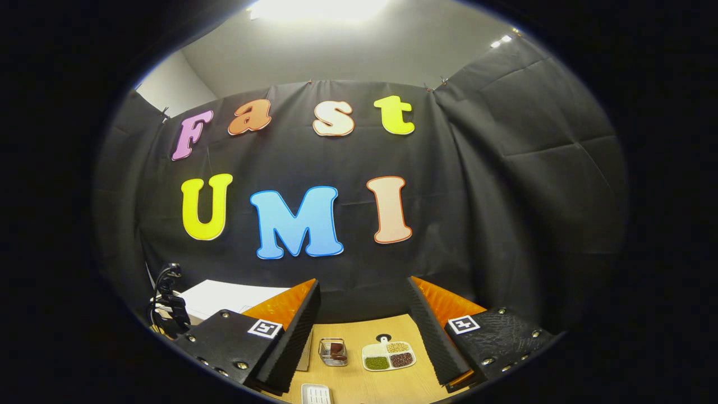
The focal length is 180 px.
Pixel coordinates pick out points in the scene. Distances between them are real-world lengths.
* **dist the spot at pixel <382, 203> to the spot at pixel <340, 210>:** 174mm
* **the spot at pixel <483, 224> depth:** 584mm
* **the spot at pixel <466, 98> depth (from camera):** 605mm
* **sensor-to-spot at pixel <429, 132> distance:** 785mm
* **the spot at pixel <429, 132> / the spot at pixel <379, 308> distance:** 954mm
* **distance from the spot at pixel <466, 98> to the spot at pixel <483, 224>:** 676mm
